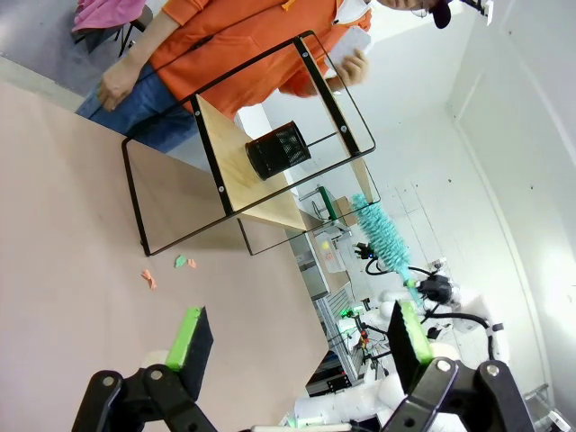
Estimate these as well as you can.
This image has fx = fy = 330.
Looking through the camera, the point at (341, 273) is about 8 ft away.
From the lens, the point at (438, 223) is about 12 ft away.
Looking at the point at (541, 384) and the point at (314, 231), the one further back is the point at (541, 384).
